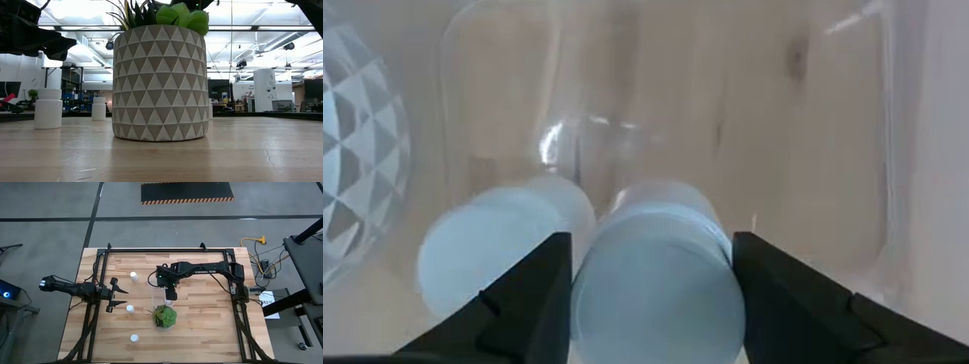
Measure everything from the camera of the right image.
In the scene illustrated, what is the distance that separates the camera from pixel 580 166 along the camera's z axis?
19.9 cm

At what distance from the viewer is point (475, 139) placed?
0.656 feet

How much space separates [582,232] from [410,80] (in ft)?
0.344

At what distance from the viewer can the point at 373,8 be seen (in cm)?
19.5

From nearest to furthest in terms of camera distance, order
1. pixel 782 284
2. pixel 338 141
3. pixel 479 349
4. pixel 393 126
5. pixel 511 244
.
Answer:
pixel 479 349 < pixel 782 284 < pixel 511 244 < pixel 338 141 < pixel 393 126

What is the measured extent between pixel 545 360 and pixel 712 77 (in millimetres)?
140

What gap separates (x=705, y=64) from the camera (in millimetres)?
193

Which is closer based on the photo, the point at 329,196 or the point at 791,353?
the point at 791,353

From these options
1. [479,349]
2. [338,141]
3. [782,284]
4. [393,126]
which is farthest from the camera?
[393,126]

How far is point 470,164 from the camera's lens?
0.659 feet

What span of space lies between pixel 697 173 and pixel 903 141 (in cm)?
7.9

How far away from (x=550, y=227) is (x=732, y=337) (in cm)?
6.0

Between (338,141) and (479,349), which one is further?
(338,141)

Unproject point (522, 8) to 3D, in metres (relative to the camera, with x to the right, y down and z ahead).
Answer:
(-0.050, -0.070, 0.194)

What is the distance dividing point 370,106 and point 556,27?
0.250 feet

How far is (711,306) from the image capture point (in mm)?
97

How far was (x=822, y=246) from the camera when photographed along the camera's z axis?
19.8 centimetres

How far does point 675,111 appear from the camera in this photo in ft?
0.640

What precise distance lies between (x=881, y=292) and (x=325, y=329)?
233 millimetres

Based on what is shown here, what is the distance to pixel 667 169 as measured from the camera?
19.7cm

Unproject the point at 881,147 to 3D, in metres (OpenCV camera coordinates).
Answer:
(0.090, -0.013, 0.193)

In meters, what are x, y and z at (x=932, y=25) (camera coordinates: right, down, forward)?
(0.108, -0.059, 0.189)

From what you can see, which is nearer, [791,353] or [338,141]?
[791,353]
